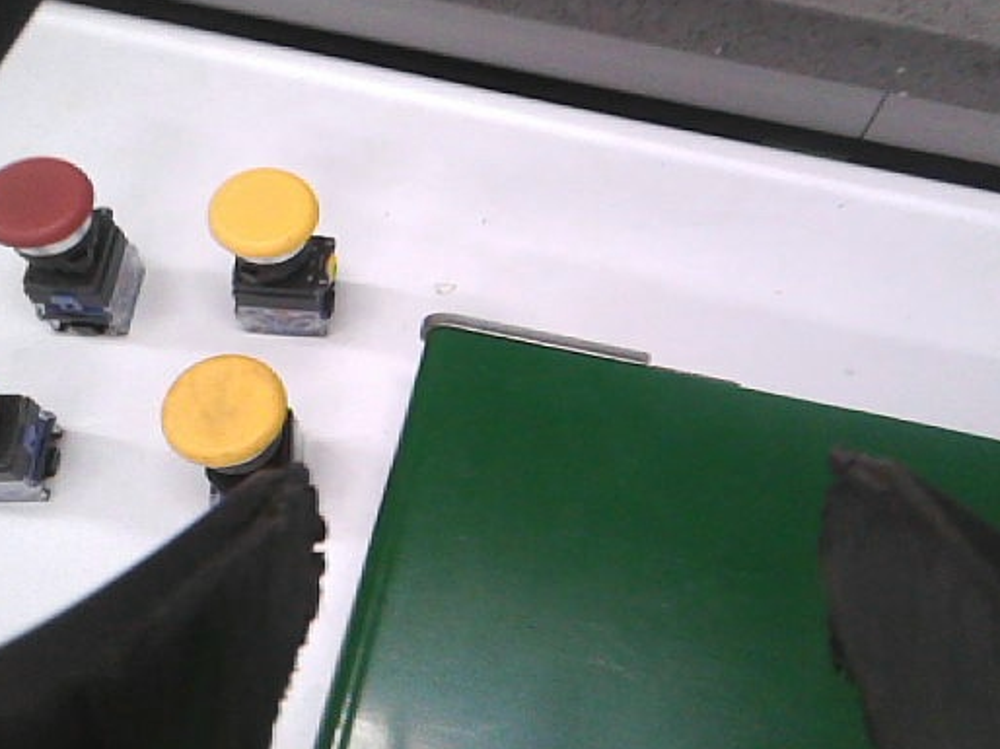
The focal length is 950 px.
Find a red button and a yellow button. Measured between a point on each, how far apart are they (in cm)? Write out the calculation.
Red button: pixel (34, 203), depth ~ 33.6 cm
Yellow button: pixel (224, 409), depth ~ 30.6 cm
Difference across the image ~ 10.3 cm
Depth difference = 33.6 - 30.6 = 3.0 cm
Total distance = sqrt(difference across the image**2 + depth difference**2) = sqrt(10.3**2 + 3.0**2) = 10.7 cm
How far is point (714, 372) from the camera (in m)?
0.412
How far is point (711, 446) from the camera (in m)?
0.323
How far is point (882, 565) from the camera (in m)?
0.104
